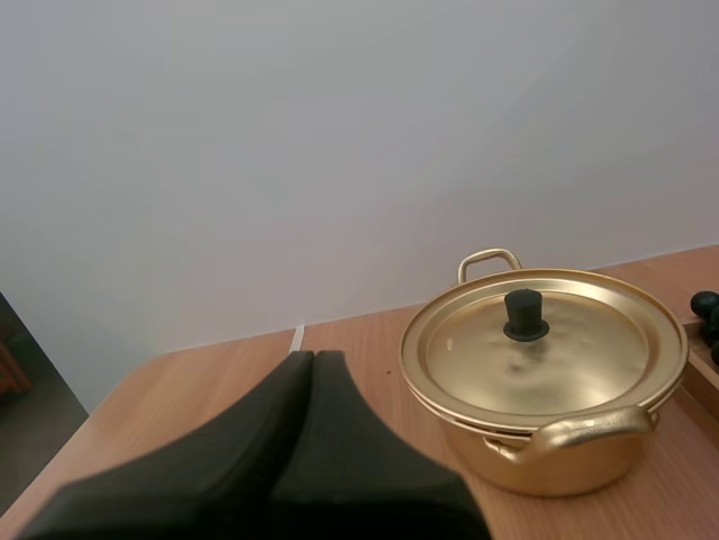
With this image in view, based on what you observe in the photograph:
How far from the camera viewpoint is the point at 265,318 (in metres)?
0.530

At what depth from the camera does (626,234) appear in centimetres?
46.8

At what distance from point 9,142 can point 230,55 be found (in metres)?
0.254

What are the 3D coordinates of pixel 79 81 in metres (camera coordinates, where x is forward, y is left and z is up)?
(0.419, 0.279, 0.181)

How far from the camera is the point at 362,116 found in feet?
1.400

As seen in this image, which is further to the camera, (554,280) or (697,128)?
(697,128)

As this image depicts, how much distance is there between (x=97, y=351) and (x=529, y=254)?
54.8 cm

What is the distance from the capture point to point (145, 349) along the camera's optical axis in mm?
556

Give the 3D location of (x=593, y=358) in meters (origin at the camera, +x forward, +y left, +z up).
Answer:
(0.252, -0.131, -0.052)

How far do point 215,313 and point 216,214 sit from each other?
127mm

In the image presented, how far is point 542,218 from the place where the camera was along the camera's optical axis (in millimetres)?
465

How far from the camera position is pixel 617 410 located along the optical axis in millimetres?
189

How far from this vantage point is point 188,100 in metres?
0.425

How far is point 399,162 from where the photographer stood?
17.50 inches

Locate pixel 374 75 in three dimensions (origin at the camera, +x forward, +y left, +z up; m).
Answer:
(0.411, -0.007, 0.182)

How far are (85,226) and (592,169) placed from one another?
0.549 meters

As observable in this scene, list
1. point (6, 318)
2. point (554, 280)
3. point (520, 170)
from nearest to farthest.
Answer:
1. point (554, 280)
2. point (520, 170)
3. point (6, 318)

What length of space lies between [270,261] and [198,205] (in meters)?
0.098

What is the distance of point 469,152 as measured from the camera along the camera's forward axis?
0.438 meters

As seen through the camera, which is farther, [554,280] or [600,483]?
[554,280]

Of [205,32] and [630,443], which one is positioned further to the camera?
[205,32]

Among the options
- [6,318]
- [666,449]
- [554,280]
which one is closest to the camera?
[666,449]

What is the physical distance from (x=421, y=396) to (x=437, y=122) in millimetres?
279
